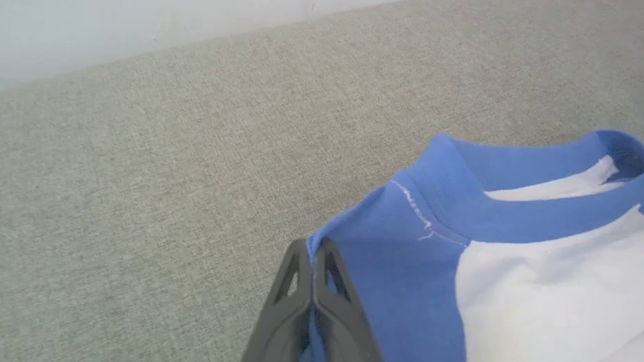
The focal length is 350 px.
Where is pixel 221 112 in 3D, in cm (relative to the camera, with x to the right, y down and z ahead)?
(-6.3, -4.3, 21.9)

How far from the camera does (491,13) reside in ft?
1.002

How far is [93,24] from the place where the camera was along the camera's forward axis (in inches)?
12.92

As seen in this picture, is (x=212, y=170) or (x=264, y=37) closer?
(x=212, y=170)

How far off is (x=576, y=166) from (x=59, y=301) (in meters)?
0.273

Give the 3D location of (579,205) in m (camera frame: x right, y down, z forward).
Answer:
(0.131, 0.012, 0.174)

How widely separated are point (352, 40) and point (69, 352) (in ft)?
0.854

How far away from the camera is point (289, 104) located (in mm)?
224

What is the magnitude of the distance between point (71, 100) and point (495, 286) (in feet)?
0.887

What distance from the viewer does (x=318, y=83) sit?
0.779 feet

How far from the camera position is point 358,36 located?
277 millimetres

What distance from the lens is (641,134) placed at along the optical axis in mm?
217

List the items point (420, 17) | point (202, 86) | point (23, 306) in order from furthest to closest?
1. point (420, 17)
2. point (202, 86)
3. point (23, 306)

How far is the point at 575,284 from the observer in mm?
149

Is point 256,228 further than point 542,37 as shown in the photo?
No

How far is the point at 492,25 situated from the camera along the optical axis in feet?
0.952

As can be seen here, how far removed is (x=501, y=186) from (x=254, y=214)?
131 mm

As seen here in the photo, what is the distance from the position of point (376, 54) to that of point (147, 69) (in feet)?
0.535

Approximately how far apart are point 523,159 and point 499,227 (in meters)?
0.045

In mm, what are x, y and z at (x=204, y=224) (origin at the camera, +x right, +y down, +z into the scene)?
(-59, 22, 173)

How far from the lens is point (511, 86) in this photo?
0.238 metres

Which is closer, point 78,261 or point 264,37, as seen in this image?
point 78,261

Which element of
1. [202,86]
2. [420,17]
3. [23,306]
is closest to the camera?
[23,306]
